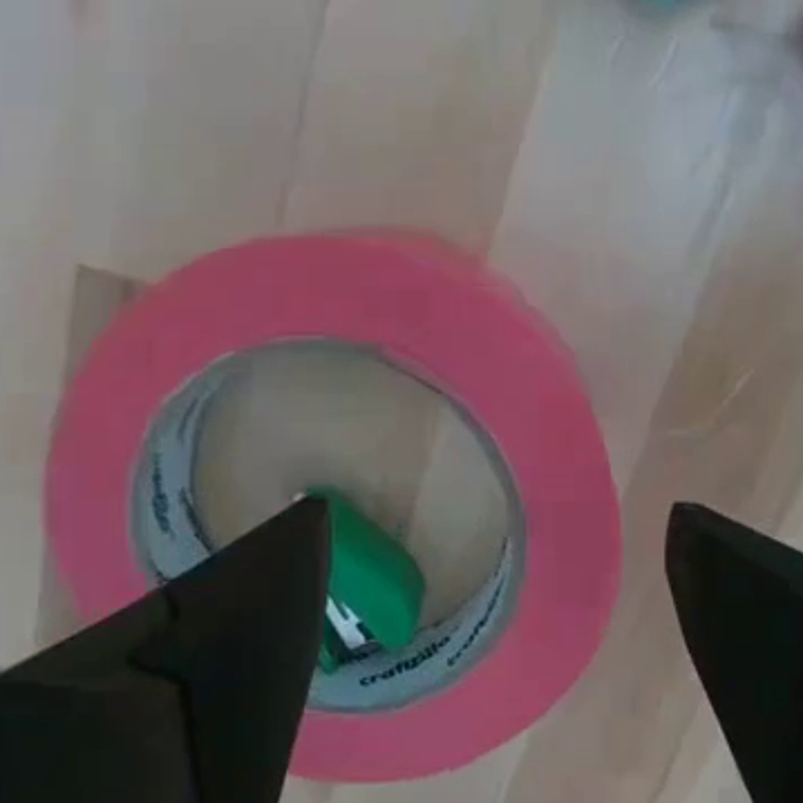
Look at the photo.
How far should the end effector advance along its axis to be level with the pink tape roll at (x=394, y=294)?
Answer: The forward offset of the pink tape roll at (x=394, y=294) from the gripper's fingertips along the tool axis is 31 millimetres.
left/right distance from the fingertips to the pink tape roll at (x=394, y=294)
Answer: The lateral offset of the pink tape roll at (x=394, y=294) from the gripper fingertips is 17 millimetres to the left.
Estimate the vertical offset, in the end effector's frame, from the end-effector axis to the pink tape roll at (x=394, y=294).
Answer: The up/down move of the end effector in its own frame that lines it up with the pink tape roll at (x=394, y=294) is 29 millimetres up.
